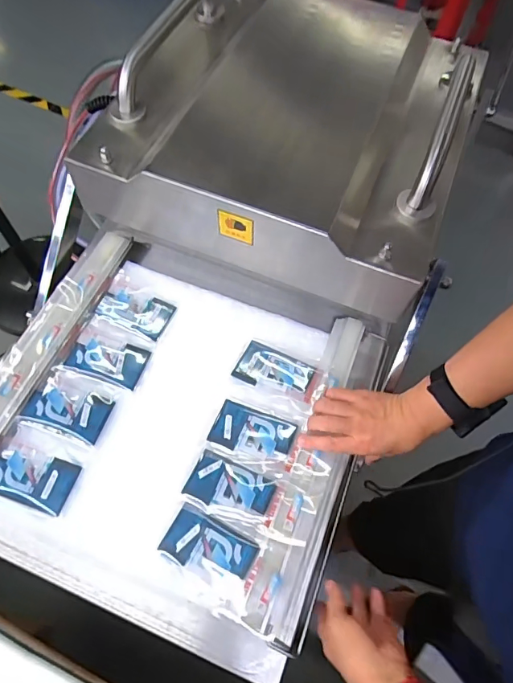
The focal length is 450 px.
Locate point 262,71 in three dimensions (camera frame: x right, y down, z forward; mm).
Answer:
(13, -573, 948)

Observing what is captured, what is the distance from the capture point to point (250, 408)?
59.8 cm

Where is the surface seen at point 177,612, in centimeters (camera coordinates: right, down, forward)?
(-9.1, 31.2, 51.4)

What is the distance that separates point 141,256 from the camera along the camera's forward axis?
72.1cm

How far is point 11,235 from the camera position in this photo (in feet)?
4.225

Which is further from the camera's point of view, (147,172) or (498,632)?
(147,172)

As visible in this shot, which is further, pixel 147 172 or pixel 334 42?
pixel 334 42

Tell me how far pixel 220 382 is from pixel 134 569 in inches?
9.71

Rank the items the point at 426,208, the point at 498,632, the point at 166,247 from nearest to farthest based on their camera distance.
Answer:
the point at 498,632 → the point at 426,208 → the point at 166,247

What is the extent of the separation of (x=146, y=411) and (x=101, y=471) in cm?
9.1

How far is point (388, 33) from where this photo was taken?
2.608ft

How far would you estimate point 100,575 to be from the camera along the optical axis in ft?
1.695

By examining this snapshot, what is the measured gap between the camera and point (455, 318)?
6.884ft

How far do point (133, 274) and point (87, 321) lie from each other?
0.102 metres

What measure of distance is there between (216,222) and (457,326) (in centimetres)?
179.3

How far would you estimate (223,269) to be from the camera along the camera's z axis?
0.719 meters

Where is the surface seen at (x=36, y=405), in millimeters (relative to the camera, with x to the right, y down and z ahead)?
(-282, 82, 575)

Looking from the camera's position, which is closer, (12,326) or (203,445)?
(203,445)

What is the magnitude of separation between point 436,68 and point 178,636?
3.020 ft

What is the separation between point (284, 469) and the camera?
0.554 meters

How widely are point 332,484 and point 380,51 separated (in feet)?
2.569

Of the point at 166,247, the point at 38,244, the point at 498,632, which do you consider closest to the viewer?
the point at 498,632

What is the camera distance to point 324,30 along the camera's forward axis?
2.653 ft
